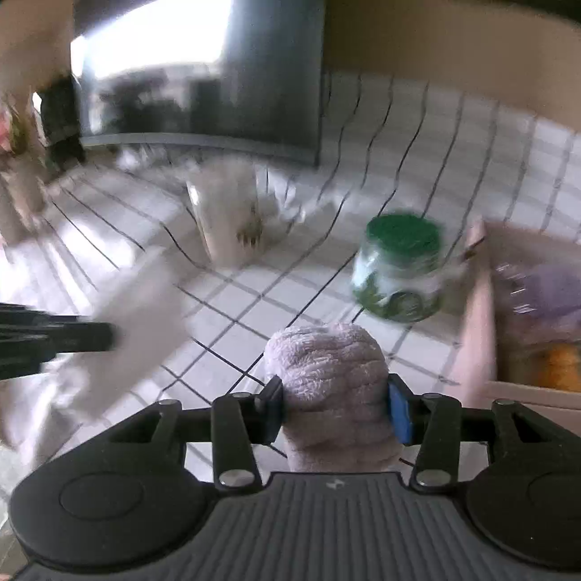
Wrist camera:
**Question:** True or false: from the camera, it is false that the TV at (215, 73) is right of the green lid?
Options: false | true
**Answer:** true

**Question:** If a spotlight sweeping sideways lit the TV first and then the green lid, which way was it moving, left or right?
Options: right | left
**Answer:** right

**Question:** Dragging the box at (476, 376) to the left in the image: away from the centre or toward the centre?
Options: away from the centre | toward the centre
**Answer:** toward the centre

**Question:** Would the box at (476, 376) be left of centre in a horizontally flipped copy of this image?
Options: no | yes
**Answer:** yes

